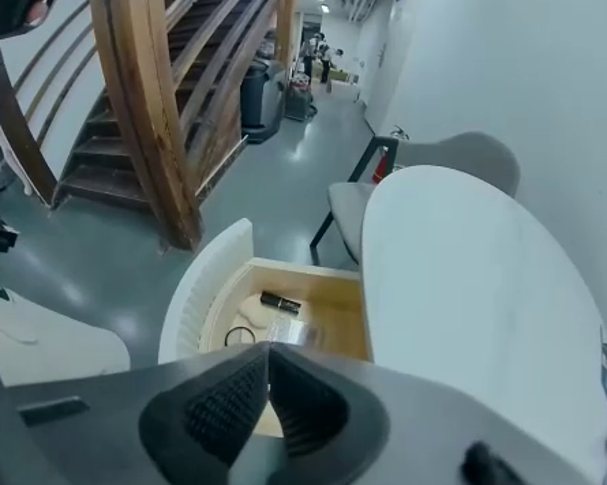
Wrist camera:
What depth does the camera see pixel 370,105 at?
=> I'd say 266.9cm.
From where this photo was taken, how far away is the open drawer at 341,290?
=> I'd say 34.0cm.
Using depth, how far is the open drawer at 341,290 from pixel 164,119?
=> Estimated: 72.4cm.
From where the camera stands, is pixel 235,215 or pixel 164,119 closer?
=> Pixel 164,119 sits closer.
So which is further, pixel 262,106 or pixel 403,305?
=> It's pixel 262,106.
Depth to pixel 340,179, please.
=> Depth: 166.4cm.
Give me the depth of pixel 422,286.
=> Around 16.5cm.
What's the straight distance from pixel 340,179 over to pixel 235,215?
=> roughly 92.6cm
